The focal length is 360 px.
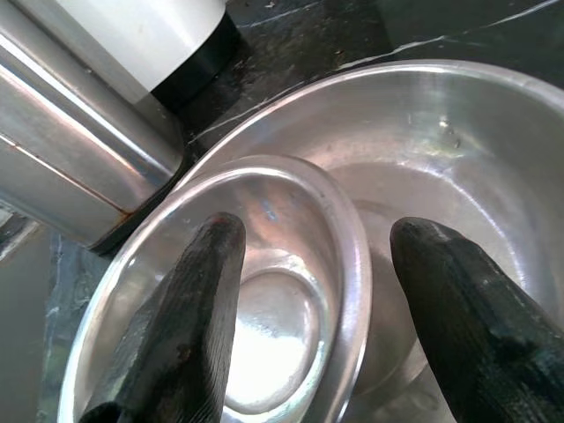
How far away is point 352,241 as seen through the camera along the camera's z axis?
0.092 metres

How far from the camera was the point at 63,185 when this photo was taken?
0.746ft

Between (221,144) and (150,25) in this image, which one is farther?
(150,25)

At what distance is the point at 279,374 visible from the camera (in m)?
0.128

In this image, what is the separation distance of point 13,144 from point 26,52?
0.053 m

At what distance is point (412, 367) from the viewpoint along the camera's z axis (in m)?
0.106

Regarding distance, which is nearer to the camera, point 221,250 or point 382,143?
point 221,250

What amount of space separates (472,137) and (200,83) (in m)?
0.269

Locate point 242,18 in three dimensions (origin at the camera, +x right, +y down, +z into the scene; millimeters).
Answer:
(-40, -207, 389)

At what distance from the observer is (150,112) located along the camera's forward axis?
0.844ft

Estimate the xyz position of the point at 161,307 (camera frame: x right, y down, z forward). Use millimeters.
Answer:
(-21, 19, 63)

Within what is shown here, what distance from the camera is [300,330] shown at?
13.2cm

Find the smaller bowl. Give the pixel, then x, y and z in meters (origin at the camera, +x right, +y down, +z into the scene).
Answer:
(272, 290), at (-0.003, 0.036, 0.147)

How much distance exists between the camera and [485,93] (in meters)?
0.124

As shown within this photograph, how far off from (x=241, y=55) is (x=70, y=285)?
0.818 feet

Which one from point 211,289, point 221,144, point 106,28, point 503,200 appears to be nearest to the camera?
point 211,289

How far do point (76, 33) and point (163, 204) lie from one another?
0.144m

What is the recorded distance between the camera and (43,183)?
0.223 m
